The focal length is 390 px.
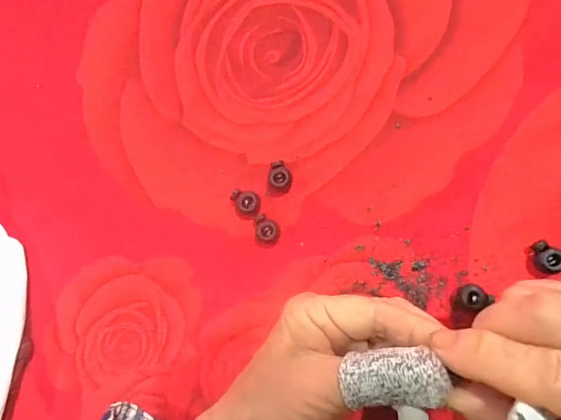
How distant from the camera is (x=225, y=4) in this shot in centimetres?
26.3

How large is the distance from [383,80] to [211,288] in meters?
0.175

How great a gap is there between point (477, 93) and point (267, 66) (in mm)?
134

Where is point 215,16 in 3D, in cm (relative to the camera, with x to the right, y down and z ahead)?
(-4.3, -13.0, 26.2)

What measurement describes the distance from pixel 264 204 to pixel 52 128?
0.516ft

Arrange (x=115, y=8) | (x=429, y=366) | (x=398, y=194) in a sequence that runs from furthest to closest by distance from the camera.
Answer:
(x=115, y=8), (x=398, y=194), (x=429, y=366)

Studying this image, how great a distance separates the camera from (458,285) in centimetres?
23.5

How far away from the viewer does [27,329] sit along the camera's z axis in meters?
0.257

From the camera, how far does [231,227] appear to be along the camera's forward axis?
0.255 meters

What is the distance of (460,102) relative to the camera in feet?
0.798

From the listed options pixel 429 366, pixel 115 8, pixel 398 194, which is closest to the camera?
pixel 429 366

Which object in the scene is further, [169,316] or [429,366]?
[169,316]

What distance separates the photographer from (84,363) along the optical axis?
25.4 cm

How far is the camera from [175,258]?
0.257 meters

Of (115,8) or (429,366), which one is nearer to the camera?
(429,366)

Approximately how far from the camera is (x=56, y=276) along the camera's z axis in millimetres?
260

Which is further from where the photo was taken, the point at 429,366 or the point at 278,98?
the point at 278,98

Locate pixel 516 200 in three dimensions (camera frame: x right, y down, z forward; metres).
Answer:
(0.142, -0.006, 0.234)

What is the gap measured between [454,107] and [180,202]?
0.186m

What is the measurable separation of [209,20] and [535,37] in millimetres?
208

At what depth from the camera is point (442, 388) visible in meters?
0.152

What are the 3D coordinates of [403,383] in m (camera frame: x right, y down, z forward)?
(0.051, 0.072, 0.160)
